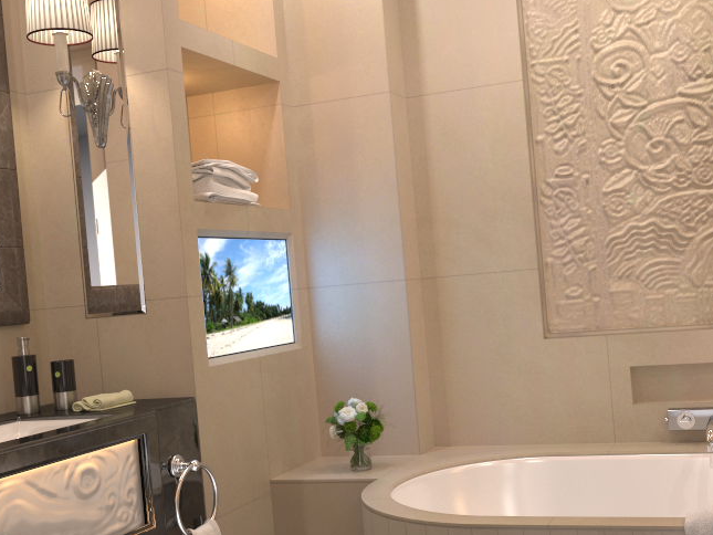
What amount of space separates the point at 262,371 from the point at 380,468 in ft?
1.61

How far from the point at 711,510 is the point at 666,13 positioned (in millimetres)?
1727

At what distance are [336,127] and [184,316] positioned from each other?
38.8 inches

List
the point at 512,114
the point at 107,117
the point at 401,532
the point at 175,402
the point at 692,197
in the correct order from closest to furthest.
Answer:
1. the point at 401,532
2. the point at 175,402
3. the point at 107,117
4. the point at 692,197
5. the point at 512,114

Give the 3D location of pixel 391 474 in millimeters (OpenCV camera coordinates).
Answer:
(110, 642, 3012)

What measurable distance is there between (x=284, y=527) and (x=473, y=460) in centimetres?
64

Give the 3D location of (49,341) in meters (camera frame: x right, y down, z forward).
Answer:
(-0.91, 0.22, 2.97)

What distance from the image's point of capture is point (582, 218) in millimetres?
3266

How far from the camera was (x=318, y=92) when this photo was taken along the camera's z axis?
136 inches

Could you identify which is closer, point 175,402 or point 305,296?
point 175,402

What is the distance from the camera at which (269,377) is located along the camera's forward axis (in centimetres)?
317

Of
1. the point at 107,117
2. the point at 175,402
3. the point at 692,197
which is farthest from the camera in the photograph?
the point at 692,197

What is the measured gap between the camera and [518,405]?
10.9 feet

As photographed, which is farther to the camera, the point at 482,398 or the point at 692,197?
the point at 482,398

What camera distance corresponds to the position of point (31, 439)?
213 cm

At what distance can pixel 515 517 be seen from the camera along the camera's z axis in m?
2.33

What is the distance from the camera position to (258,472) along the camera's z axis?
305 cm

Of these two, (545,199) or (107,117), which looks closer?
(107,117)

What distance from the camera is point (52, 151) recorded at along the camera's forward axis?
2.96m

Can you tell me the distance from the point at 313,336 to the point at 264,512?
0.67 metres

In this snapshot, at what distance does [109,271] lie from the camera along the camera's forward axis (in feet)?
9.44

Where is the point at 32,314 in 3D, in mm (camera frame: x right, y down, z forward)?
(-946, 139, 2924)

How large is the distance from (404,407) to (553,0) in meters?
1.46
